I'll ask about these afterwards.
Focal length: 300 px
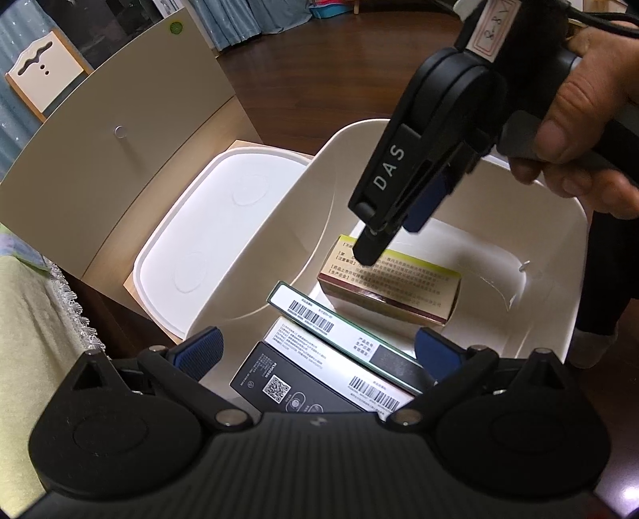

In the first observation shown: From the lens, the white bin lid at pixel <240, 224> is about 15.5 inches away.
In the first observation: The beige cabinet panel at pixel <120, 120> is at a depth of 12.4 inches.
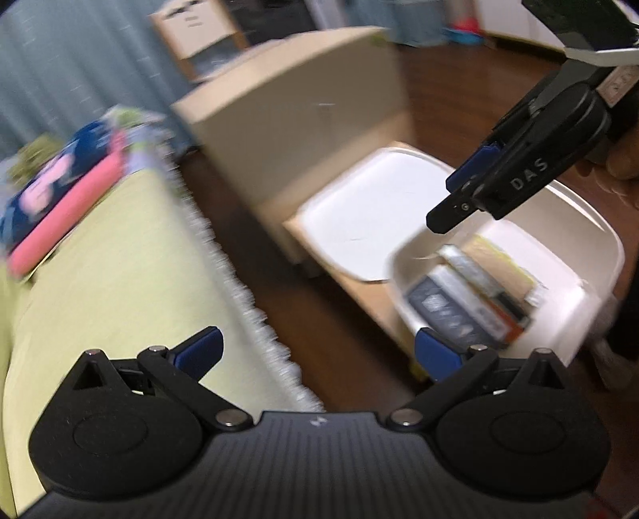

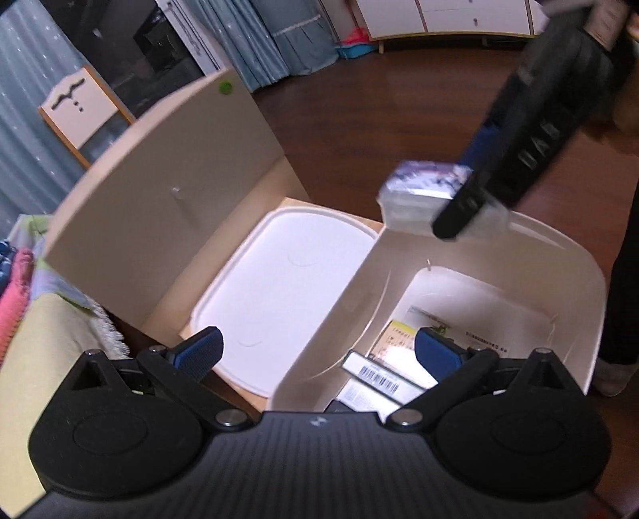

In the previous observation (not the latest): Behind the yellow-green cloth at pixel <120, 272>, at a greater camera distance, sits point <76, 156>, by 9.5 inches.
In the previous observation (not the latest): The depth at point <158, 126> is 54.8 inches.
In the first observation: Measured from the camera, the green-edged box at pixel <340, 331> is 7.7 inches away.
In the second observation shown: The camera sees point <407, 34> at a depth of 86.4 inches.
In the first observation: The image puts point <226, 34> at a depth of 90.1 inches.
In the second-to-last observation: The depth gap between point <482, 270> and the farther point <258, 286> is 20.7 inches.
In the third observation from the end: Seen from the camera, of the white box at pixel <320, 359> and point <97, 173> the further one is point <97, 173>.
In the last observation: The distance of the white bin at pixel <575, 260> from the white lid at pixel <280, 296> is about 15.0 inches.
